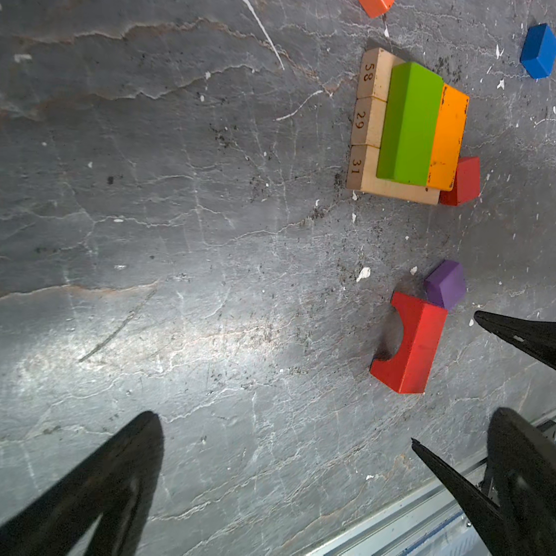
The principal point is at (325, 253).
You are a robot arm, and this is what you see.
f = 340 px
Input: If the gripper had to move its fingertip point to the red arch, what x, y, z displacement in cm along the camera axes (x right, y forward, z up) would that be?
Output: (5.8, 13.4, -1.5)
